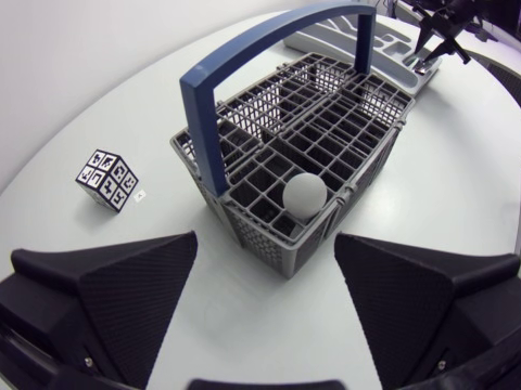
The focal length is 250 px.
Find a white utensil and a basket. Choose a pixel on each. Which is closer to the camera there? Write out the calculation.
White utensil: at (306, 195), depth ≈ 14.2 cm
Basket: at (287, 119), depth ≈ 21.5 cm
Compare the depths: 14.2 < 21.5
Closer: white utensil
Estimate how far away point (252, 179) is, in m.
0.180
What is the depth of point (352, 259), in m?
0.088
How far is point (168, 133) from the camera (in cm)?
39.2
